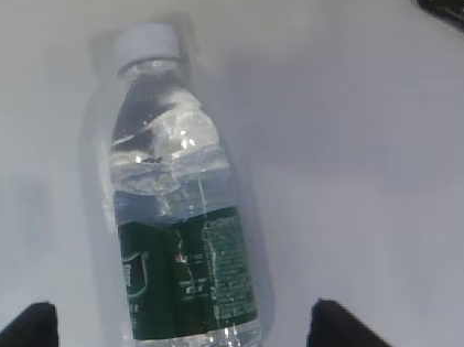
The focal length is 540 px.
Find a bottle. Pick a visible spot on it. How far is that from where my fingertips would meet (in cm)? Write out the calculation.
Where the fingertips would meet: at (182, 340), depth ≈ 12.0 cm
Bottle: at (197, 336), depth ≈ 23.3 cm
Ahead = object depth - fingertip depth = 23.3 - 12.0 = 11.3 cm
Right of the fingertips ≈ 0.9 cm
Down from the fingertips ≈ 2.8 cm
Distance = √(ahead² + right² + down²) = √(11.3² + 0.9² + 2.8²) = 11.7 cm
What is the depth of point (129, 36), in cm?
26.5
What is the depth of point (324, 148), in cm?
30.2
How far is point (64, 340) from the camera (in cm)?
28.9
